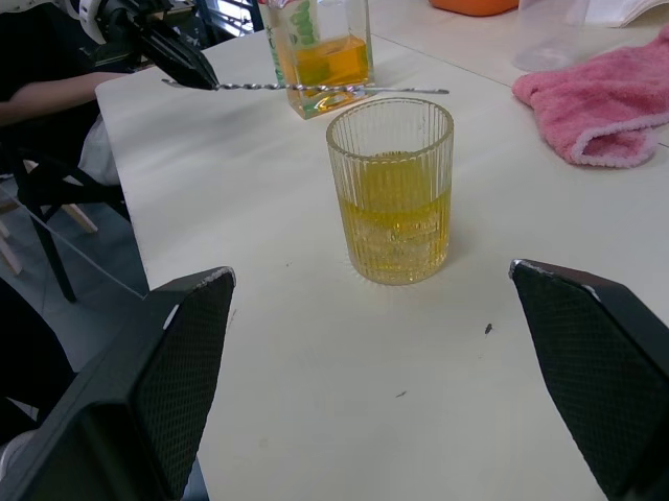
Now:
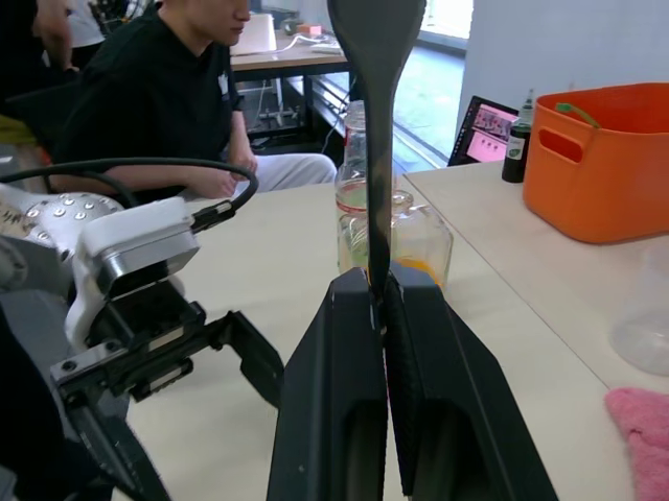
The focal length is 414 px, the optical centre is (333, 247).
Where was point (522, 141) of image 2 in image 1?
out of view
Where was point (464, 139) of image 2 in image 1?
out of view
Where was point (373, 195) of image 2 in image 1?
moved
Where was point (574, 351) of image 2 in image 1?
[486, 76]
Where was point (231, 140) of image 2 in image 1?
hidden
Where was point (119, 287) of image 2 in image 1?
out of view
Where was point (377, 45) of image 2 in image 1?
out of view
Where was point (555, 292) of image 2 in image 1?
[466, 50]
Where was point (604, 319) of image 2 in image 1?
[507, 55]
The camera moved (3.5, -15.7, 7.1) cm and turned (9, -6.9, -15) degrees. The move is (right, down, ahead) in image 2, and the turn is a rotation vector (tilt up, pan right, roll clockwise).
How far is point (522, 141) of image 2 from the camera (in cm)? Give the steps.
In image 1: out of view, so can't triangulate
Depth ≈ 64.3 cm
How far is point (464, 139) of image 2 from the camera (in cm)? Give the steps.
In image 1: out of view, so can't triangulate
Depth ≈ 120.6 cm
